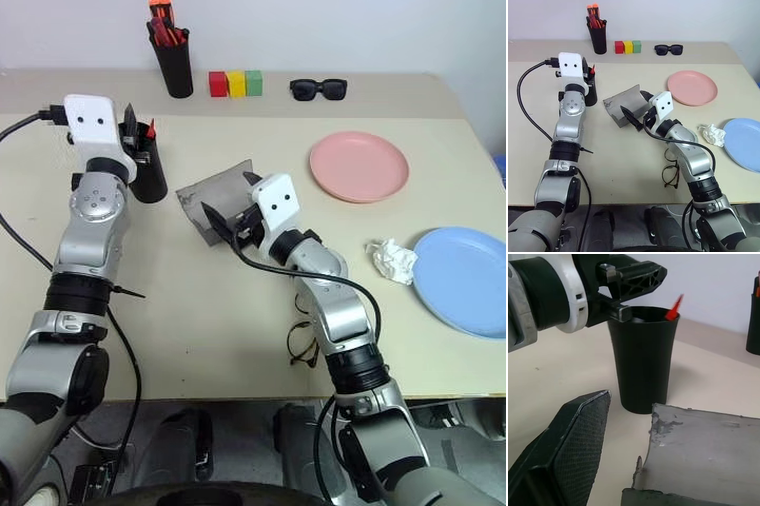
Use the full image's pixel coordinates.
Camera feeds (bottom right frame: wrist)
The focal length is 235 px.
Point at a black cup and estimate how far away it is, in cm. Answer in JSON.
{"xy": [641, 355], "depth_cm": 23.2}
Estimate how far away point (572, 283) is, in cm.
15.4
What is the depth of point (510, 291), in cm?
13.1
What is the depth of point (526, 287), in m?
0.142
